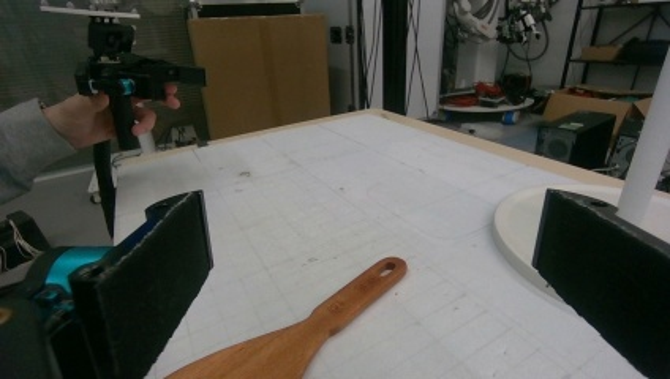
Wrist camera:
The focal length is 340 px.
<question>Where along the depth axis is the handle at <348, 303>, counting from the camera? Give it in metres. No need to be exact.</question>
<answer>The camera is 0.25 m from the handle at <348, 303>.</answer>
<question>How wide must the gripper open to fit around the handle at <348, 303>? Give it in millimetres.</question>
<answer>Best guess: 22 mm.</answer>
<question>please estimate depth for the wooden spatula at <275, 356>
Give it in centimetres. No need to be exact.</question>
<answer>22 cm, roughly.</answer>
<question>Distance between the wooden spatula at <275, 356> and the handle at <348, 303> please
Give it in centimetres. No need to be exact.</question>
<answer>About 6 cm.</answer>
